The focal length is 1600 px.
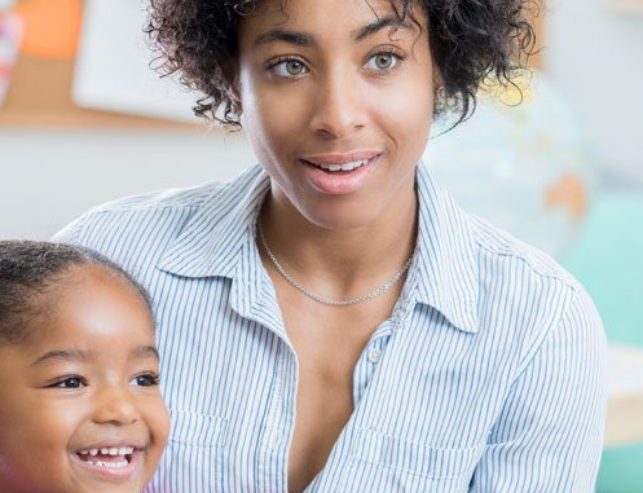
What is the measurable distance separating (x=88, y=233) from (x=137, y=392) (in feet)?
0.70

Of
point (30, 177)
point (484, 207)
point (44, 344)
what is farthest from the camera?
point (30, 177)

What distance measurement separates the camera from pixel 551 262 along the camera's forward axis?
1.42 meters

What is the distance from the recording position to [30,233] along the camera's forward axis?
352 cm

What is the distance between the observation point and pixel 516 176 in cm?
263

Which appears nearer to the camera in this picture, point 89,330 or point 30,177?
point 89,330

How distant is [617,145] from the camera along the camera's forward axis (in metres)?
3.83

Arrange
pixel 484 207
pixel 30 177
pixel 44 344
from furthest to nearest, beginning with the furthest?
1. pixel 30 177
2. pixel 484 207
3. pixel 44 344

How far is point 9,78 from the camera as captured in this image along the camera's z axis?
3478mm

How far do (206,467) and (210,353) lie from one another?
102 millimetres

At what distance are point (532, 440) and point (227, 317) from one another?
292mm

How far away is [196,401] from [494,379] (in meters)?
0.26

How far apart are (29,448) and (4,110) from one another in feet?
7.63

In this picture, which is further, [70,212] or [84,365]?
[70,212]

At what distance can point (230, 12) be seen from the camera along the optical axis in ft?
4.74

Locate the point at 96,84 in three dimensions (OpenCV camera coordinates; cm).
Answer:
(-50, -36, 355)

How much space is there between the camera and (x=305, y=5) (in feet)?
4.44

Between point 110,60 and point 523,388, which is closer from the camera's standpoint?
point 523,388

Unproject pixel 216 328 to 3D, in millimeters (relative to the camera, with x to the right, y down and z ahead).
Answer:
(-93, 73, 1426)

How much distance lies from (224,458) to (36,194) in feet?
7.27

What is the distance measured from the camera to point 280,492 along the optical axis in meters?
1.36

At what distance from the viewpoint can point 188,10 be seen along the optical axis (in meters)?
1.48

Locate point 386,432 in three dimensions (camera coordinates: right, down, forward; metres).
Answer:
(0.06, 0.16, 1.38)
